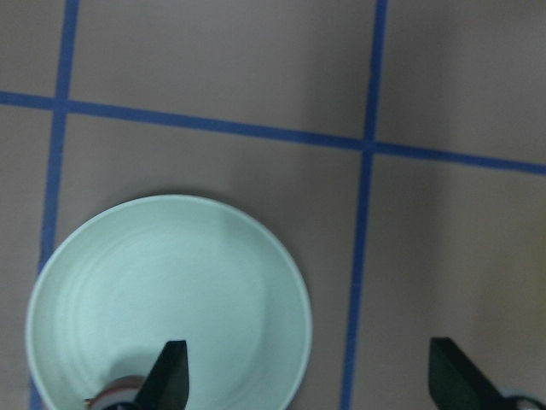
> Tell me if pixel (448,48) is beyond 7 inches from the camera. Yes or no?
yes
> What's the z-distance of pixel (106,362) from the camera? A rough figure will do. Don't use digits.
twelve inches
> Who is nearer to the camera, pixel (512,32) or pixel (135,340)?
pixel (135,340)
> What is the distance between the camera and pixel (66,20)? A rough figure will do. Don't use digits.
eleven inches
